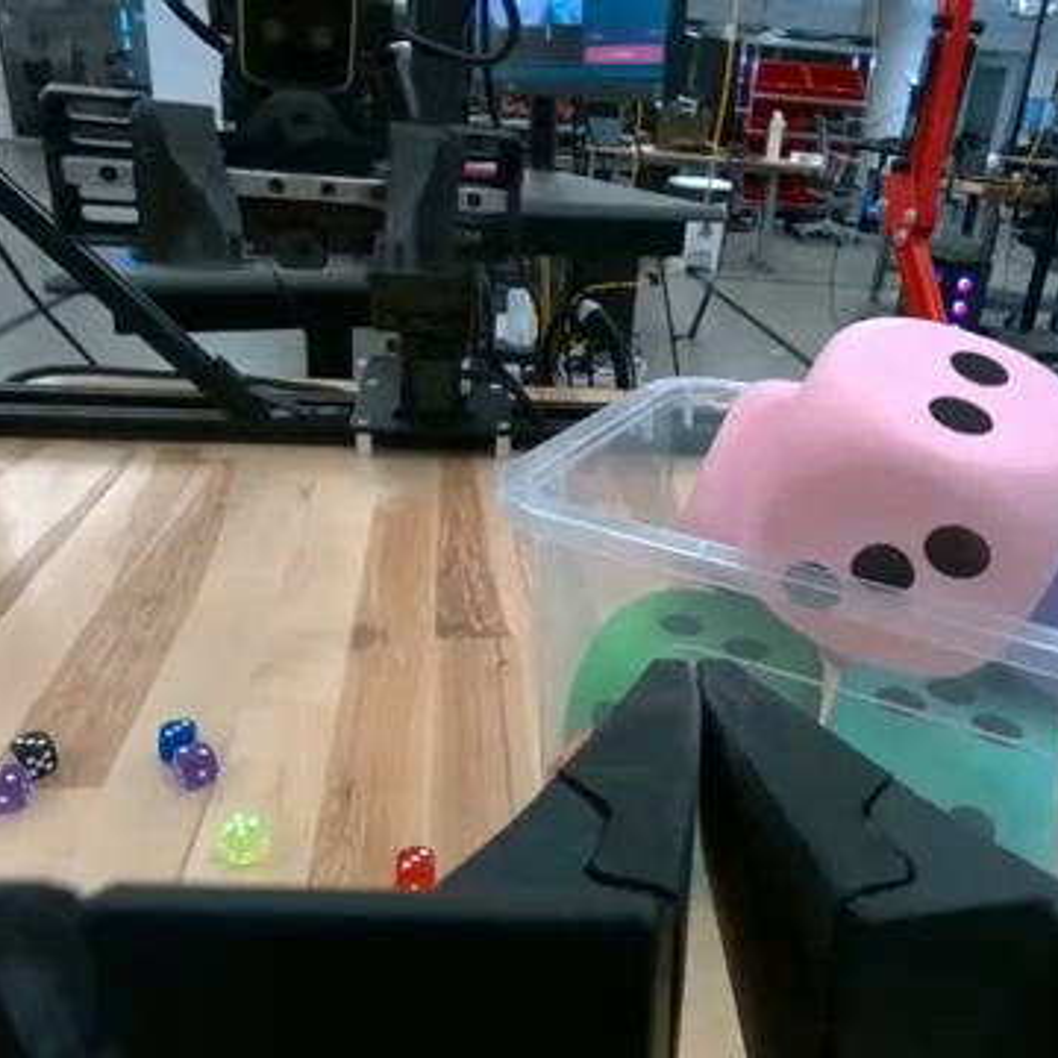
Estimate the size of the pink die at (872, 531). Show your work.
Real size: about 10.1 cm
Endpoints: (817, 643), (971, 335)
Size in the image = sqrt((971 - 817)^2 + (643 - 335)^2) = 344 px
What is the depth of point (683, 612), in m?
0.299
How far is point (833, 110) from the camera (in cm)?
477.8
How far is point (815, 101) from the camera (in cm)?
474.5
